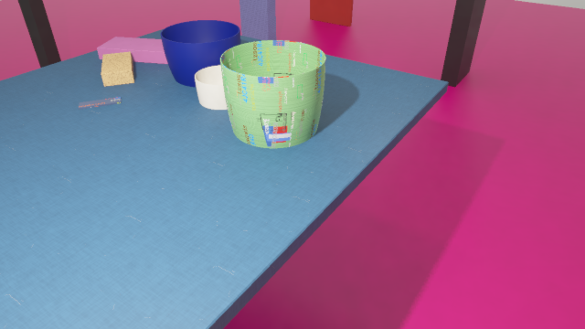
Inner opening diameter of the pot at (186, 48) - 193 millimeters
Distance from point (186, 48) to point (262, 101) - 348 millimeters
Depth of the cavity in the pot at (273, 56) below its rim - 149 millimeters
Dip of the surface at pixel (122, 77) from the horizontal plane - 90°
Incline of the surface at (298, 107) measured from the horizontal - 87°
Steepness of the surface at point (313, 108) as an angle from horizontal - 85°
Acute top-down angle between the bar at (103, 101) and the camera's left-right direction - 20°
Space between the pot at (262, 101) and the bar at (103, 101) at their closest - 287 millimeters
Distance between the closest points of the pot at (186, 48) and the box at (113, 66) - 90 millimeters
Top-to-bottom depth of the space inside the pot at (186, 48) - 109 millimeters
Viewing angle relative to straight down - 56°
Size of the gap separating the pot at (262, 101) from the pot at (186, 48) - 146 millimeters
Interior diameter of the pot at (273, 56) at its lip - 200 millimeters
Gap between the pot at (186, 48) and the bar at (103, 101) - 142 millimeters
